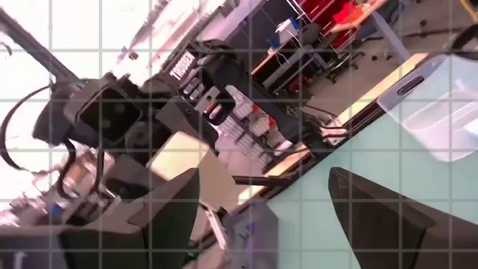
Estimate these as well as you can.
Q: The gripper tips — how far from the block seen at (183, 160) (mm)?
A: 70 mm
